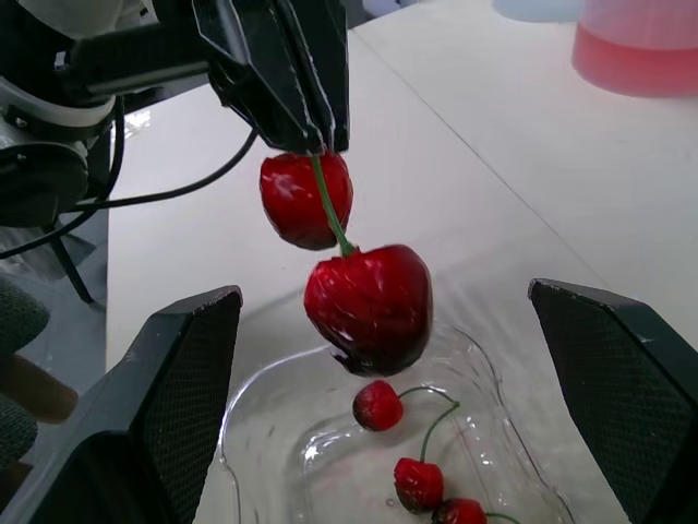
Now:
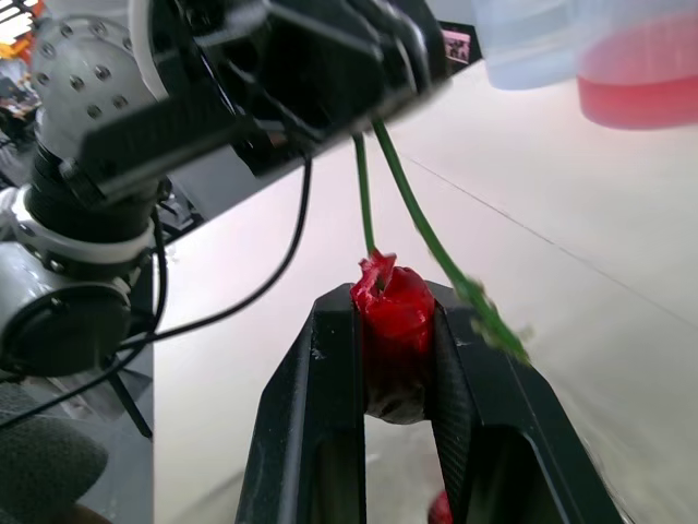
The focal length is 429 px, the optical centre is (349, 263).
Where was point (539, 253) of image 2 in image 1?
[494, 196]
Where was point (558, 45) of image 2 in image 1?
out of view
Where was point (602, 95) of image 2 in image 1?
[596, 49]
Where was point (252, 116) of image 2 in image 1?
moved
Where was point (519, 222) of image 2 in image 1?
[484, 161]
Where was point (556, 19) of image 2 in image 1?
out of view
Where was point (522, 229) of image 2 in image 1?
[485, 169]
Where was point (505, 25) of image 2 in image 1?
out of view
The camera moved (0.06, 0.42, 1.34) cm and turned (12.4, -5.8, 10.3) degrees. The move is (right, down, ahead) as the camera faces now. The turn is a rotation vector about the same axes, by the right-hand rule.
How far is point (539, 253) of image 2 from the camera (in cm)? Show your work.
Same point in image 1: (494, 196)
Lens distortion: small
With the camera's turn undone = (494, 196) rotated by (-12.4, 5.8, -10.3) degrees = (535, 259)
Parallax in y = 259 - 253 = 6 px, too small to triangulate
Estimated depth ≈ 38.4 cm
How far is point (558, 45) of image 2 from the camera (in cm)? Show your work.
Same point in image 1: out of view, so can't triangulate
Estimated depth ≈ 58.1 cm
